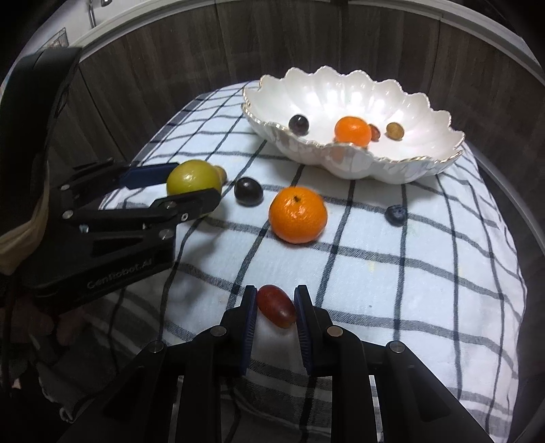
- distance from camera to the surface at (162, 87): 412 millimetres.
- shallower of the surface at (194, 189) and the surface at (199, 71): The surface at (194, 189).
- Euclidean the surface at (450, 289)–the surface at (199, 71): 699 millimetres.
